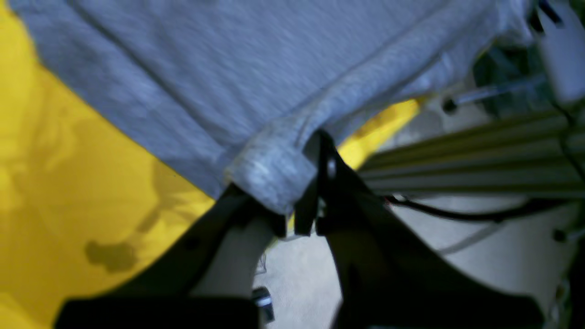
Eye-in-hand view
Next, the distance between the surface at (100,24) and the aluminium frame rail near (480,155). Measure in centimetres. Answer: 36.1
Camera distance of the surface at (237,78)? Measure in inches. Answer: 8.5
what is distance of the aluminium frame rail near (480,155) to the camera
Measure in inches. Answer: 10.0
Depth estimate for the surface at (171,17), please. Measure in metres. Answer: 0.203
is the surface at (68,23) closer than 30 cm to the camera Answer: Yes
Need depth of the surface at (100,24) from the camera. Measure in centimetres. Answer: 19.0
